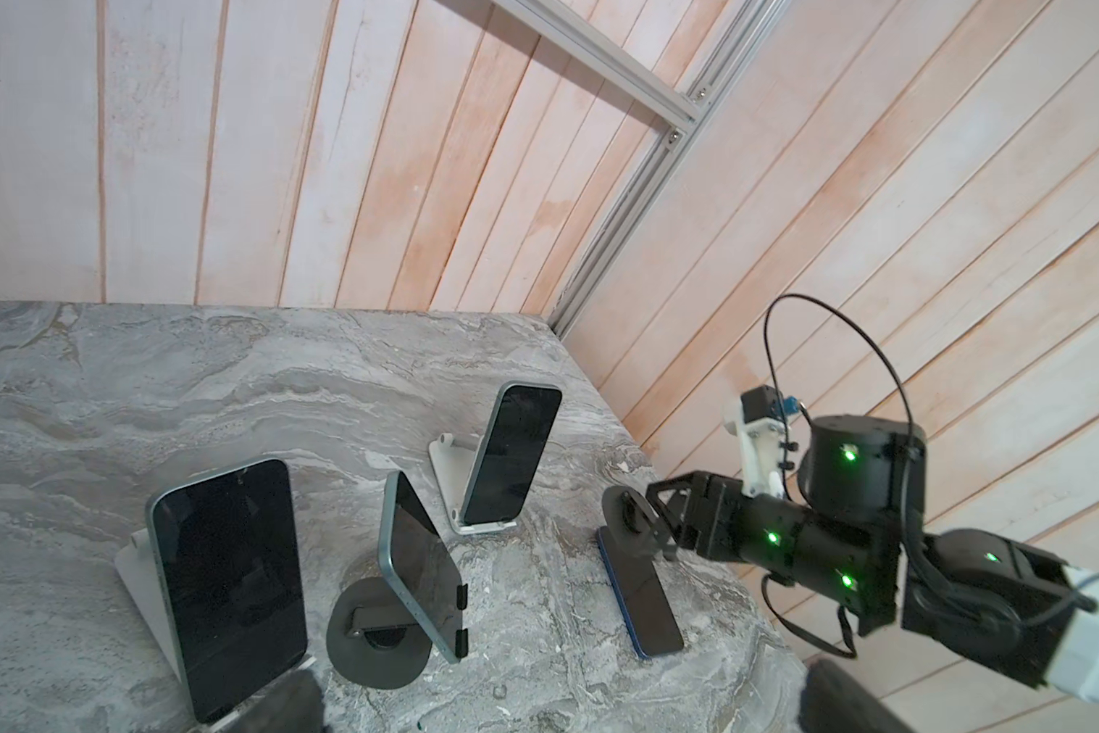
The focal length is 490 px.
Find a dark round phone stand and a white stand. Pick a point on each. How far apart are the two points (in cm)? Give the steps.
Dark round phone stand: at (374, 639), depth: about 38.2 cm
White stand: at (452, 457), depth: about 54.1 cm
Offset in the image plane: about 12.1 cm
Depth offset = 54.1 - 38.2 = 15.9 cm
Straight-line distance = sqrt(offset in the image plane^2 + depth offset^2) = sqrt(12.1^2 + 15.9^2) = 20.0 cm
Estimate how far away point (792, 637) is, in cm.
72.5
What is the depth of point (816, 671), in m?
0.089
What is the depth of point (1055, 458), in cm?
53.3
